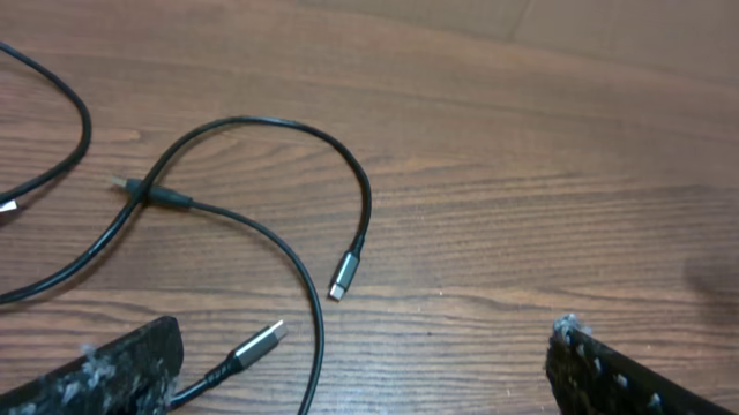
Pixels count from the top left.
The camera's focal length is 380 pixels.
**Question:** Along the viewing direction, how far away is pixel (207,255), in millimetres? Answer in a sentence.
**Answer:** The camera sees pixel (207,255) at a depth of 216 mm.

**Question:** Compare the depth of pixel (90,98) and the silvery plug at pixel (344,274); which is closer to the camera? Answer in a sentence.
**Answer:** Looking at pixel (90,98) and the silvery plug at pixel (344,274), the camera sits closer to the silvery plug at pixel (344,274).

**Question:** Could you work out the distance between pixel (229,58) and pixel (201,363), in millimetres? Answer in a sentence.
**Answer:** The vector from pixel (229,58) to pixel (201,363) has a length of 272 mm.

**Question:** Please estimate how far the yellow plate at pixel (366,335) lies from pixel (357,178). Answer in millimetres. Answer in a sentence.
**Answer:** The camera can't see the yellow plate from here.

